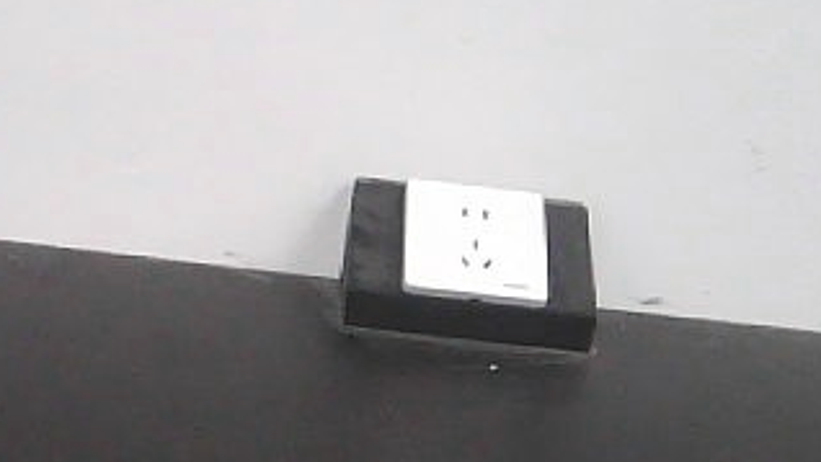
> In the real world, how wide is the wall socket at pixel (473, 241)?
A: 0.045m
B: 0.086m
B
> How far does the wall socket at pixel (473, 241) lie from the point of view of this shot?
A: 0.106m
B: 0.754m
C: 0.204m
D: 0.392m
B
